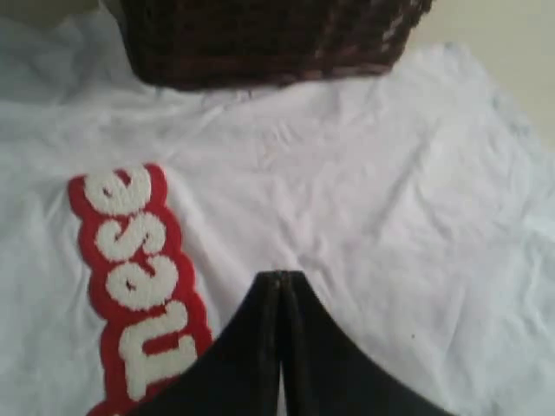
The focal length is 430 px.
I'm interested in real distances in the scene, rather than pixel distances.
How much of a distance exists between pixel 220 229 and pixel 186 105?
4.84 inches

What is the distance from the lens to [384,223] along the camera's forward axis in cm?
35.4

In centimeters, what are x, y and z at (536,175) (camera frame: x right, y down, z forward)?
(25.3, -1.3, 41.9)

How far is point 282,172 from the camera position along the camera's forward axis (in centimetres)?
35.9

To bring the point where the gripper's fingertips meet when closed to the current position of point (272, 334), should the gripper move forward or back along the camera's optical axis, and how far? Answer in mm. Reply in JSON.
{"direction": "back", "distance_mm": 36}

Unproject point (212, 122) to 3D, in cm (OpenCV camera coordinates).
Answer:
(-5.4, -5.7, 36.8)

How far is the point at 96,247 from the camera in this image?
11.61 inches

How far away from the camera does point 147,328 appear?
0.897 ft

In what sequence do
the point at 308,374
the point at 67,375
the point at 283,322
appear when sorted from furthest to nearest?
1. the point at 67,375
2. the point at 283,322
3. the point at 308,374

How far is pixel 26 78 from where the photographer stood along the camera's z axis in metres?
0.36

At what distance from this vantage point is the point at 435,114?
43.5 cm

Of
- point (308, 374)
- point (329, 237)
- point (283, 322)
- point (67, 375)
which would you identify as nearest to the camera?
point (308, 374)

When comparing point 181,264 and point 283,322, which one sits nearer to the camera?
point 283,322

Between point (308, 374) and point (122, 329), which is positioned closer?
point (308, 374)

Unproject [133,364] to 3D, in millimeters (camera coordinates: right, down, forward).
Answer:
(-86, 107, 261)

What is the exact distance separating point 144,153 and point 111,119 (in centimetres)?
4.5

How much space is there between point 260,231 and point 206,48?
0.496 ft

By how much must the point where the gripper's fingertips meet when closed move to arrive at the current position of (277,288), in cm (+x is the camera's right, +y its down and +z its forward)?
(-0.1, -0.8, -1.6)

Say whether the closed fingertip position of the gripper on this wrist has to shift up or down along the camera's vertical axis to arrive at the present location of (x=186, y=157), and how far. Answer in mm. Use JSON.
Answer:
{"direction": "up", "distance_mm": 57}

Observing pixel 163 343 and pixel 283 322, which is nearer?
pixel 283 322

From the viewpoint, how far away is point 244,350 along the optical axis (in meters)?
0.08

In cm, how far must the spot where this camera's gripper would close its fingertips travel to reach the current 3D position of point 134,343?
18.4

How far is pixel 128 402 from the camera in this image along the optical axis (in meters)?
0.25

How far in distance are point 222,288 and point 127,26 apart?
9.28 inches

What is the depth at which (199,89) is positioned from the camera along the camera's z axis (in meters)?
0.38

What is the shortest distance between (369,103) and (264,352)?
0.38 meters

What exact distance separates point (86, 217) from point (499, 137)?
392 mm
